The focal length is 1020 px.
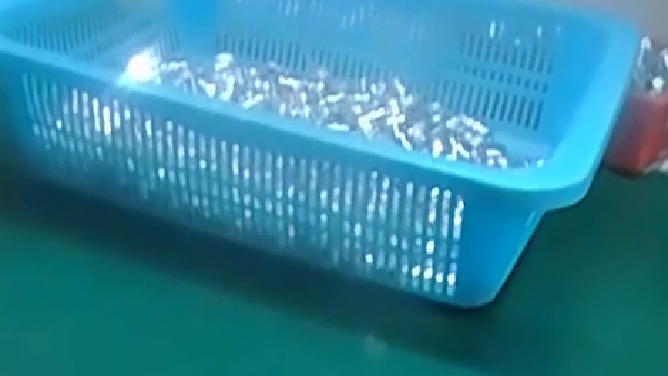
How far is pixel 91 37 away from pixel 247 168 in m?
0.190

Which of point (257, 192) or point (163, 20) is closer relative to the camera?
point (257, 192)

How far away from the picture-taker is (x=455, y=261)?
1.503ft

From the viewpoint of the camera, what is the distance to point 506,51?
617 millimetres

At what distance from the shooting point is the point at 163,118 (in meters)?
0.490

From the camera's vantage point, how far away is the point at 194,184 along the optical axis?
0.499 meters

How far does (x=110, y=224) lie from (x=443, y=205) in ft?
0.618

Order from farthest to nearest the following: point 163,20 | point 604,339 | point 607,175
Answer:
point 163,20
point 607,175
point 604,339

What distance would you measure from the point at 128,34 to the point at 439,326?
0.956ft

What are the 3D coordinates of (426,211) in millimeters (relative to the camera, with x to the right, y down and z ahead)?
(41, 10, 448)

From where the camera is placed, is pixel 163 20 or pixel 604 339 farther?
pixel 163 20

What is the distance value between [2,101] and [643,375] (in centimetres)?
36.2

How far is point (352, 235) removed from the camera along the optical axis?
0.471 metres

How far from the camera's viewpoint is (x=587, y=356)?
0.518m

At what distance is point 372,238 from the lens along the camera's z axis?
1.529 feet

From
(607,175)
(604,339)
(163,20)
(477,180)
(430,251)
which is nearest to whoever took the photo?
(477,180)

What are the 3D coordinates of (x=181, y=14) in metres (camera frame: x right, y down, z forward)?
(-0.104, -0.119, 0.703)

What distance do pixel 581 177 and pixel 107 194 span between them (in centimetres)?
24.8

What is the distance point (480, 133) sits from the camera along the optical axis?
615 millimetres

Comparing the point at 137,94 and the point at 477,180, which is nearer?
the point at 477,180

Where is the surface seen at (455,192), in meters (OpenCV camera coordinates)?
(0.050, 0.002, 0.422)

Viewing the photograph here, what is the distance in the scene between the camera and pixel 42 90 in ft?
1.725
